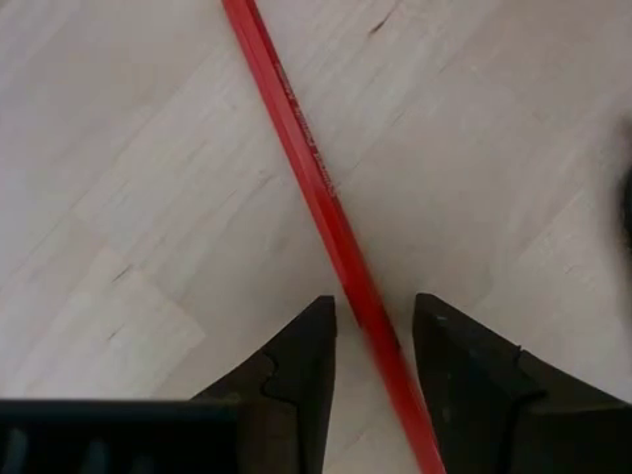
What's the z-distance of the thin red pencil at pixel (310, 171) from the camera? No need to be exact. 10 cm
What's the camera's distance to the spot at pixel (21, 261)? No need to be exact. 11 cm
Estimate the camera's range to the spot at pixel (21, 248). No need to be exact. 10 cm
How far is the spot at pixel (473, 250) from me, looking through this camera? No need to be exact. 10 cm
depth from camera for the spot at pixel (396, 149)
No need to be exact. 10 cm
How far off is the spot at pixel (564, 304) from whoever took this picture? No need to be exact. 10 cm
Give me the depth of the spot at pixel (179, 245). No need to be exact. 10 cm
